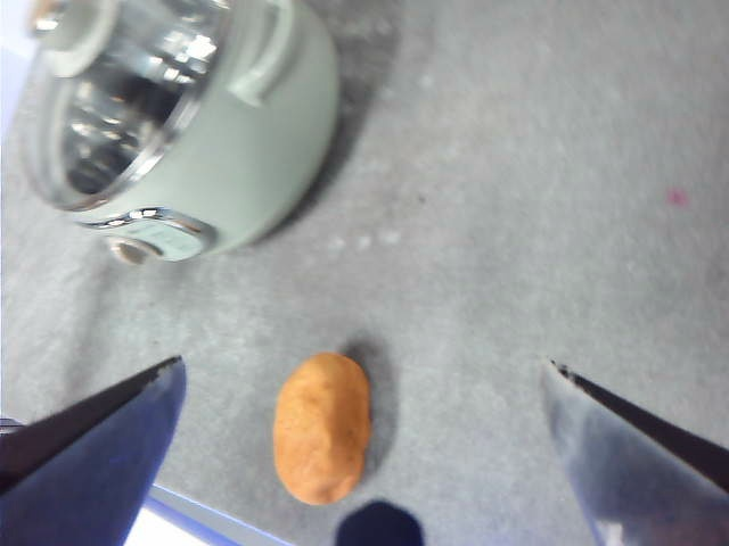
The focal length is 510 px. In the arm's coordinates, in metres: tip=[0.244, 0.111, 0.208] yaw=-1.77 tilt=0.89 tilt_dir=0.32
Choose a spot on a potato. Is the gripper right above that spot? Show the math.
Potato: pixel (321, 427)
Going straight down, the gripper lands at: (554, 428)
Error right in the picture ~ -0.126 m
Error up in the picture ~ 0.000 m
Picture right, in the arm's axes = (cos(yaw), sin(yaw)) = (cos(-1.77), sin(-1.77)) = (-0.198, -0.980)
Picture up, in the arm's axes = (-sin(yaw), cos(yaw)) = (0.980, -0.198)
Move = error right * picture right + error up * picture up = -0.126 * (-0.198, -0.980) + 0.000 * (0.980, -0.198) = (0.025, 0.123) m
New position = tip + move = (0.244, 0.111) + (0.025, 0.123) = (0.269, 0.234) m
Length of the move = sqrt(0.025**2 + 0.123**2) = 0.126 m
Lined up (within 0.02 m)? 0.126 >= 0.02, so no
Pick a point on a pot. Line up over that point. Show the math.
Pot: pixel (188, 126)
Going straight down, the gripper lands at: (554, 428)
Error right in the picture ~ -0.173 m
Error up in the picture ~ 0.177 m
Picture right, in the arm's axes = (cos(yaw), sin(yaw)) = (cos(-1.77), sin(-1.77)) = (-0.198, -0.980)
Picture up, in the arm's axes = (-sin(yaw), cos(yaw)) = (0.980, -0.198)
Move = error right * picture right + error up * picture up = -0.173 * (-0.198, -0.980) + 0.177 * (0.980, -0.198) = (0.208, 0.134) m
New position = tip + move = (0.244, 0.111) + (0.208, 0.134) = (0.452, 0.245) m
Length of the move = sqrt(0.208**2 + 0.134**2) = 0.247 m
Already lined up (within 0.02 m)? 0.247 >= 0.02, so no
